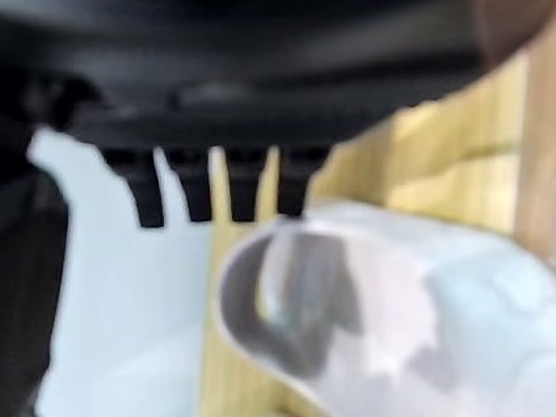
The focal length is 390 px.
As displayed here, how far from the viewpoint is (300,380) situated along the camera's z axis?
17.4cm

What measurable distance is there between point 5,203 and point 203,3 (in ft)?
0.155

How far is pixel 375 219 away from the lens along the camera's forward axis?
0.146 meters

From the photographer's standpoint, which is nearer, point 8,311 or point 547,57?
point 8,311

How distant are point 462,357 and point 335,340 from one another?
0.199 feet

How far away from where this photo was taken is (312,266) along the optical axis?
19.3 centimetres

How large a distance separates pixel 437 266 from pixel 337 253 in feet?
0.213

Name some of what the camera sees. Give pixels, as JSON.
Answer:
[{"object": "slipper", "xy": [412, 350]}]

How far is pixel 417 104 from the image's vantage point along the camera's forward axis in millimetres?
65

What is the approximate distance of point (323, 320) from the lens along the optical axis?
0.182 metres

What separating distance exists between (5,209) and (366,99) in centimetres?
6.2

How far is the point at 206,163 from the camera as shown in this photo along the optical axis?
10.6 cm

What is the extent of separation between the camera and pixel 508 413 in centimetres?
11.1

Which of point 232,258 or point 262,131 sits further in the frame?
point 232,258

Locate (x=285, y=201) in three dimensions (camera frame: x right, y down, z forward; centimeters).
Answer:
(0.2, -0.2, 12.7)

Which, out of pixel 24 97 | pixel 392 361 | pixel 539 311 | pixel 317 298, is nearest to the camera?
pixel 24 97

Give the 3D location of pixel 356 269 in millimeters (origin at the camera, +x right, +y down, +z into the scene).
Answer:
(32, 26, 172)

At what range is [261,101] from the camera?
63mm
